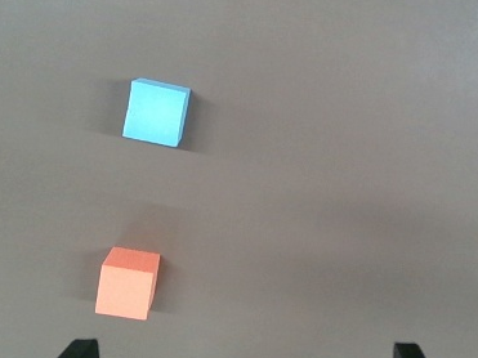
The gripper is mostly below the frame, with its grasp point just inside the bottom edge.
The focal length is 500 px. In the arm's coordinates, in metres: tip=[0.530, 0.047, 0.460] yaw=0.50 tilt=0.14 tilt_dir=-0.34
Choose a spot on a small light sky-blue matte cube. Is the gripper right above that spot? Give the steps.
Small light sky-blue matte cube: pixel (156, 112)
Spot straight below the gripper: (235, 138)
Gap right in the picture ≈ -0.084 m
Gap up in the picture ≈ 0.040 m
Picture right, in the arm's axes = (cos(yaw), sin(yaw)) = (cos(0.50), sin(0.50)) = (0.878, 0.479)
Picture up, in the arm's axes = (-sin(yaw), cos(yaw)) = (-0.479, 0.878)
Move = gap right * picture right + gap up * picture up = -0.084 * (0.878, 0.479) + 0.040 * (-0.479, 0.878) = (-0.093, -0.005) m
New position = tip + move = (0.530, 0.047) + (-0.093, -0.005) = (0.437, 0.042) m
Length of the move = sqrt((-0.093)^2 + (-0.005)^2) = 0.093 m
Lined up (within 0.02 m)? 0.093 >= 0.02, so no
